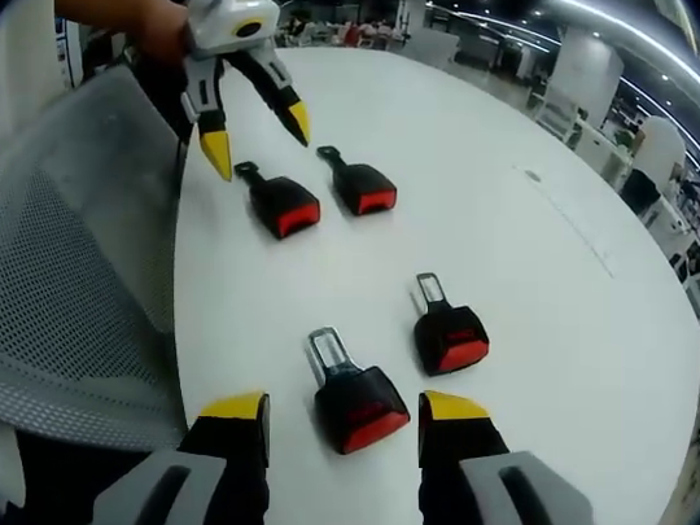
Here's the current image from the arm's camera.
Which is closer to the camera if you compare the spot at pixel [127, 138] and the spot at pixel [147, 379]?
the spot at pixel [147, 379]
distance camera the spot at pixel [392, 446]
Report lengths in centimeters.
15.9 centimeters
Q: distance between the spot at pixel [305, 344] and the spot at pixel [392, 446]? Report lengths in centimeters.
10.1 centimeters
Depth of the spot at pixel [275, 266] from the viewer? Report lengths in centimeters.
24.6 centimeters
Is the distance from the camera to the spot at pixel [469, 65] smaller than the distance from the camera to the spot at pixel [305, 344]? (yes/no)
no
how far is the spot at pixel [127, 138] from the spot at pixel [147, 379] in real life
Report lengths in centimeters.
29.5 centimeters
How distant is the spot at pixel [469, 65] from the spot at pixel [275, 266]? Report lengths in centimeters.
464.6 centimeters
Tell me the distance from the viewpoint to the spot at pixel [412, 443]. Report lengths in centimeters.
16.1 centimeters
